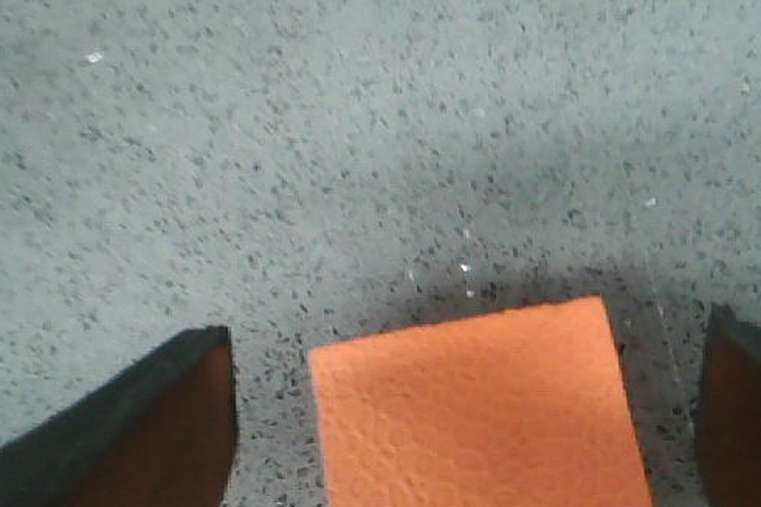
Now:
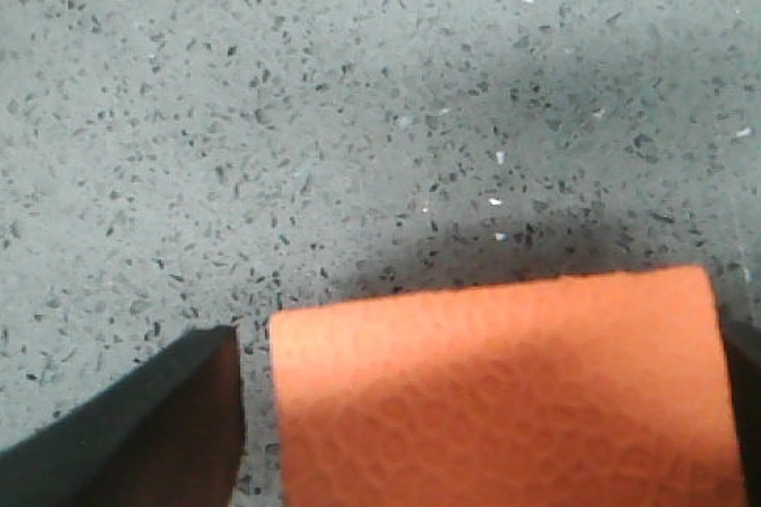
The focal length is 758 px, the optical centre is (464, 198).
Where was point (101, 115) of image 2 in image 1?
[157, 223]
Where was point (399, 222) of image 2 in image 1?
[391, 288]
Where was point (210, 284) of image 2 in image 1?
[247, 346]
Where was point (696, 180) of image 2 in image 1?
[617, 240]
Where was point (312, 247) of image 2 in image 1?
[325, 312]
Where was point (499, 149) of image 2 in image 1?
[466, 227]
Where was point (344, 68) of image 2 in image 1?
[343, 175]
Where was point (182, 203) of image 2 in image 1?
[222, 286]
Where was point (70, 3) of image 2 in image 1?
[130, 140]
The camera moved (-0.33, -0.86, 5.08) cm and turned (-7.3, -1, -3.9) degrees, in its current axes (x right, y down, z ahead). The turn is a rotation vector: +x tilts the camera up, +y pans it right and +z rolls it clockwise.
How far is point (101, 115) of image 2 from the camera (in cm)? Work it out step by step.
Same point in image 1: (157, 223)
Lens distortion: small
With the camera's turn undone = (157, 223) rotated by (7.3, 1, 3.9) degrees = (173, 106)
Parallax in x = 173 - 101 = 72 px
Pixels from centre = 173 - 464 = -291 px
Depth = (focal length × move right - pixels from centre × move ahead) / parallax = (758 × (-0.33) - (-291) × 5.08) / 72 = (-250.14 - (-1478.28)) / 72 = 1228.14 / 72 = 17.1 cm
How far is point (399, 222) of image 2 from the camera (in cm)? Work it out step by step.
Same point in image 1: (391, 288)
Lens distortion: small
With the camera's turn undone = (391, 288) rotated by (7.3, 1, 3.9) degrees = (402, 186)
Parallax in y = 186 - 222 = -36 px
Pixels from centre = 186 - 198 = -12 px
Depth = (focal length × move down - pixels from centre × move ahead) / parallax = (758 × (-0.86) - (-12) × 5.08) / (-36) = (-651.88 - (-60.96)) / (-36) = -590.92 / (-36) = 16.4 cm
